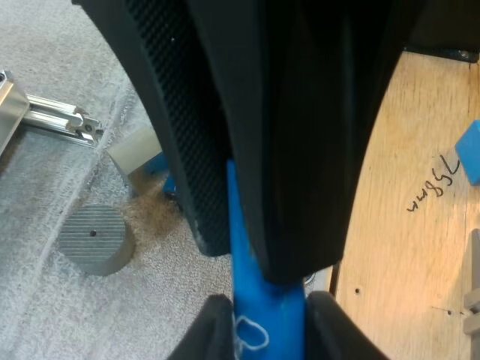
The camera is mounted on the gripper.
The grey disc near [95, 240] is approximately 6 cm in width.
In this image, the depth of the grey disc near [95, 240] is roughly 34 cm.
